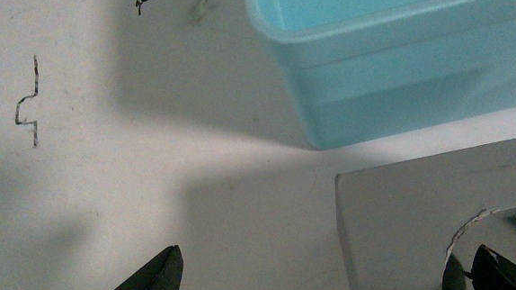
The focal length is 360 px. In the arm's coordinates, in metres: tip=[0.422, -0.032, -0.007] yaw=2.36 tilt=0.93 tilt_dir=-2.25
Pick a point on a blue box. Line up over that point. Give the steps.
Blue box: at (390, 43)
Spot straight below the gripper: (325, 282)
Offset right in the picture ~ 0.022 m
Offset up in the picture ~ 0.057 m
Picture right, in the arm's axes = (cos(yaw), sin(yaw)) = (cos(2.36), sin(2.36)) = (-0.710, 0.704)
Picture up, in the arm's axes = (-sin(yaw), cos(yaw)) = (-0.704, -0.710)
Move = offset right * picture right + offset up * picture up = 0.022 * (-0.710, 0.704) + 0.057 * (-0.704, -0.710) = (-0.056, -0.025) m
Goal = tip + move = (0.422, -0.032) + (-0.056, -0.025) = (0.366, -0.057) m
Length of the move = sqrt((-0.056)**2 + (-0.025)**2) = 0.061 m
Already lined up (within 0.02 m)? 0.061 >= 0.02, so no
